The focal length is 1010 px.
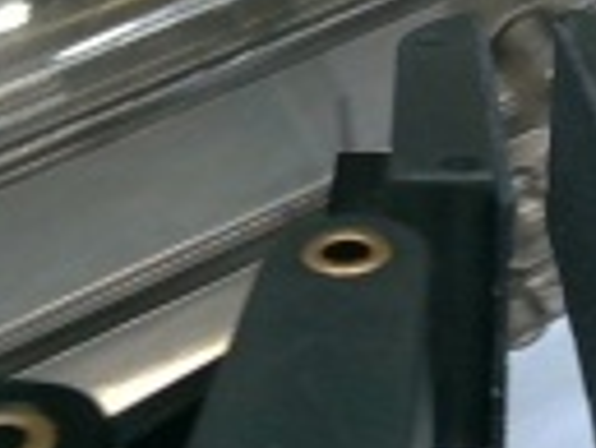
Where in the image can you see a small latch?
[524,30]

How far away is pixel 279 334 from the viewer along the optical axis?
0.224 ft

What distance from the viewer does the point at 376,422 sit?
0.060 metres

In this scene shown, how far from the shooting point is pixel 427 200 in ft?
0.268

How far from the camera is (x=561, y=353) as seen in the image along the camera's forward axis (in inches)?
7.42

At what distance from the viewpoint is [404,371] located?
64 mm

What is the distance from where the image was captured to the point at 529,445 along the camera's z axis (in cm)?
18.1

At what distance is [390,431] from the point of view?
0.060m
